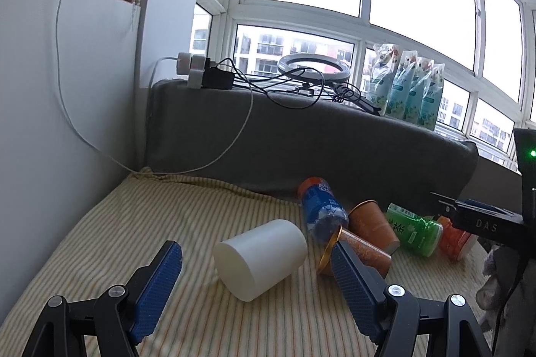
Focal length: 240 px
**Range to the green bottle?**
330 mm

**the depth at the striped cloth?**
191 mm

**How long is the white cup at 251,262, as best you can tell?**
113 mm

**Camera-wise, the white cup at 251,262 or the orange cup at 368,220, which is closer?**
the white cup

